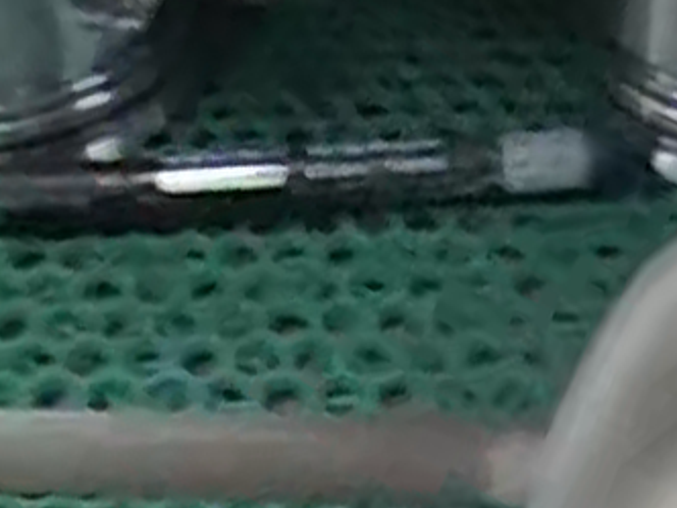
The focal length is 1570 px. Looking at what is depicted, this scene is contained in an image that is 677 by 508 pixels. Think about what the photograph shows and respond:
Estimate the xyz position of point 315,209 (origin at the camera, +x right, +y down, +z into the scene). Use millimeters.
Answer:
(-5, -10, 359)

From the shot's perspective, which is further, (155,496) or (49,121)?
(49,121)

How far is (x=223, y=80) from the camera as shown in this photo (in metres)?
0.404

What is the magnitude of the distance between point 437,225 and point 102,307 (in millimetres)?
76

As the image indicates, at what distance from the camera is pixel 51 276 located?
352 millimetres

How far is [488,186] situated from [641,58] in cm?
4.4

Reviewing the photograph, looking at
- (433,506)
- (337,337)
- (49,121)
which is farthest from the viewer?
(49,121)

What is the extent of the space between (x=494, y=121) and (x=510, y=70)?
1.6 cm

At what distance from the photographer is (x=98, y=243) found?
35.7 cm

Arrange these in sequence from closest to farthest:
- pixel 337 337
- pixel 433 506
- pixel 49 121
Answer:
pixel 433 506
pixel 337 337
pixel 49 121

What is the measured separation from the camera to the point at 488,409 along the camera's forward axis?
0.322 meters

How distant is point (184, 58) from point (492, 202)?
0.098 m

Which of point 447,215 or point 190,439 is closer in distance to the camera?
point 190,439

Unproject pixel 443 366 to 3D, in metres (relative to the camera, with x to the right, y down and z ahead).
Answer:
(0.022, 0.023, 0.331)

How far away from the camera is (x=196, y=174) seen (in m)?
0.350

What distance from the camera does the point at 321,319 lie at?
1.117 ft

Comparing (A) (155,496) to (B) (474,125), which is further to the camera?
(B) (474,125)

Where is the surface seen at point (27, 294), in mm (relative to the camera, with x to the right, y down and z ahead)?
(-68, 9, 349)

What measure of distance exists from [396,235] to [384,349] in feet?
0.107

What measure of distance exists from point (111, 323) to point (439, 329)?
0.232ft

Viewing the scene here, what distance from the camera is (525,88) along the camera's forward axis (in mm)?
382

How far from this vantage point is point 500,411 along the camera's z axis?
0.322 metres

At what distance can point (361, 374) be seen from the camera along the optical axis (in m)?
0.330
